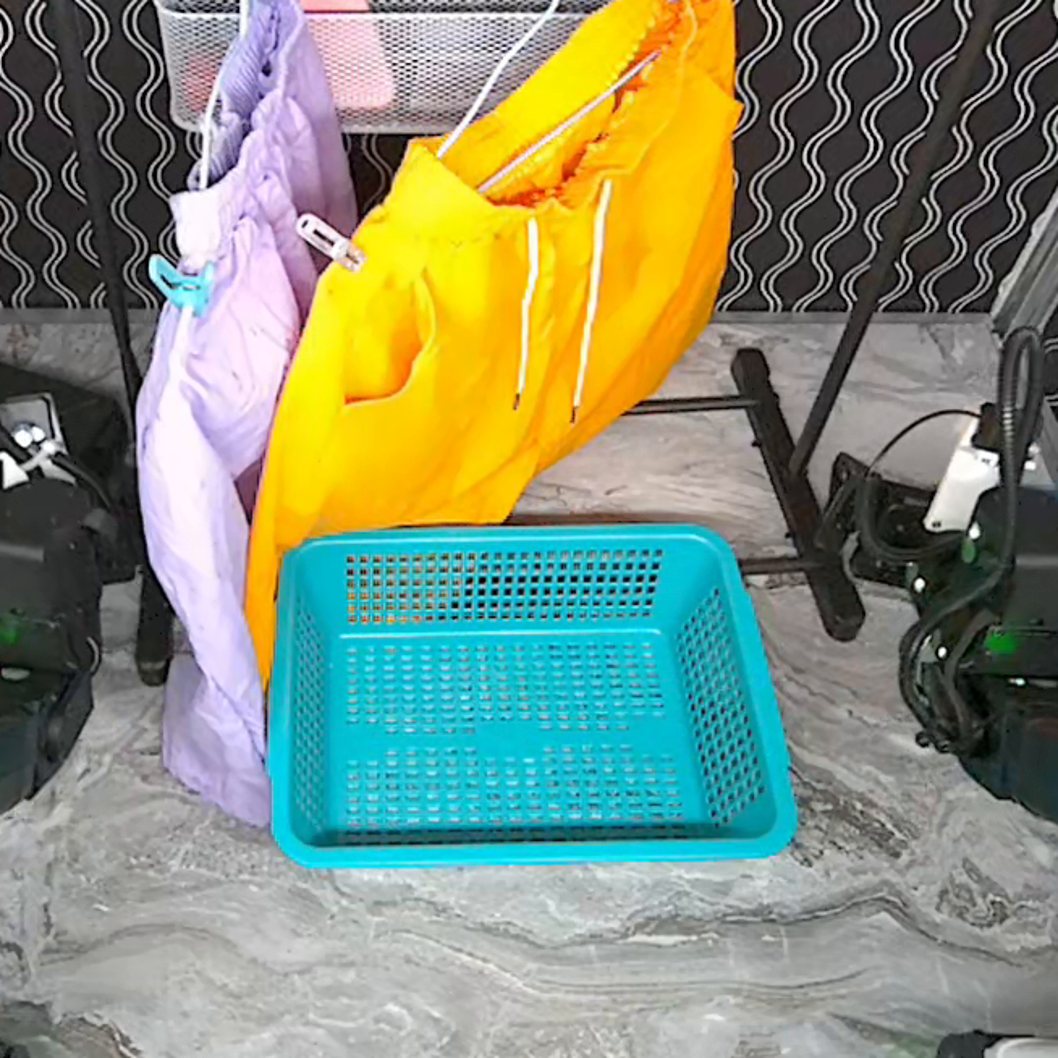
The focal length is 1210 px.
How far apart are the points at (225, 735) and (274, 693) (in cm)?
6.2
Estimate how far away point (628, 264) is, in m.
0.915
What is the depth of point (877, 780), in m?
0.927
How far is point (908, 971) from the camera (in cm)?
84.4
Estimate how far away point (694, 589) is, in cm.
95.3
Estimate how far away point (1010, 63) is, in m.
1.050
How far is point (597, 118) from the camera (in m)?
0.808
